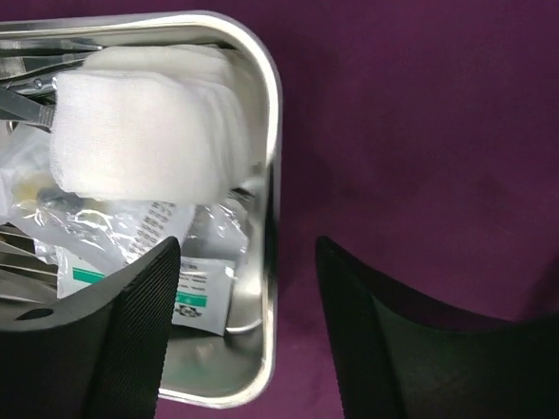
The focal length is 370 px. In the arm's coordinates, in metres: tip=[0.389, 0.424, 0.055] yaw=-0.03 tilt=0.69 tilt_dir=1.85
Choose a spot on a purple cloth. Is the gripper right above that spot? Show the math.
Purple cloth: pixel (426, 110)
Spot straight below the gripper: (253, 236)
Gap right in the image ≈ 0.067 m
Gap up in the image ≈ 0.053 m
Image right, in the arm's axes = (cos(yaw), sin(yaw)) = (cos(-0.03), sin(-0.03)) = (1.000, -0.030)
Image up, in the arm's axes = (-sin(yaw), cos(yaw)) = (0.030, 1.000)
Move = gap right × image right + gap up × image up = 0.067 × (1.000, -0.030) + 0.053 × (0.030, 1.000) = (0.069, 0.051) m
Target = tip + move = (0.389, 0.424) + (0.069, 0.051) = (0.458, 0.475) m
Length of the move = √(0.069² + 0.051²) = 0.086 m
Lined up (within 0.02 m)? 0.086 ≥ 0.02, so no
